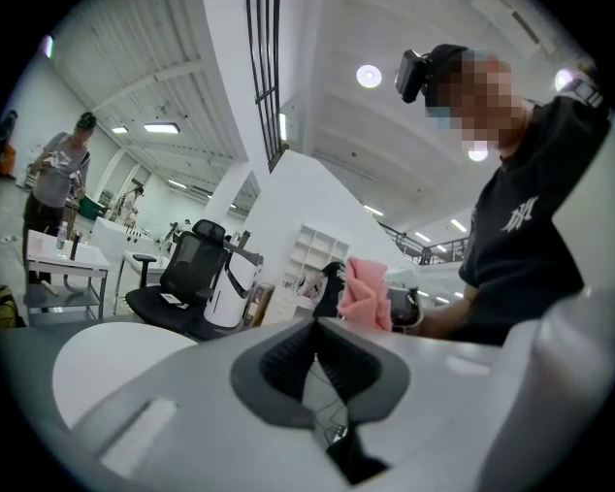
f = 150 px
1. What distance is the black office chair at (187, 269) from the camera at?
roughly 1.15 m
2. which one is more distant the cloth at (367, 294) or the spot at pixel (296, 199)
the spot at pixel (296, 199)
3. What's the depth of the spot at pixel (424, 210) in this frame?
roughly 5.63 m
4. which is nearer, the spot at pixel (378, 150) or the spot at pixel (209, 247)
the spot at pixel (209, 247)
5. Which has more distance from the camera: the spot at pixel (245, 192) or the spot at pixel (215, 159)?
the spot at pixel (245, 192)
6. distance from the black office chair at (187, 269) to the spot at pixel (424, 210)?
roughly 8.19 m
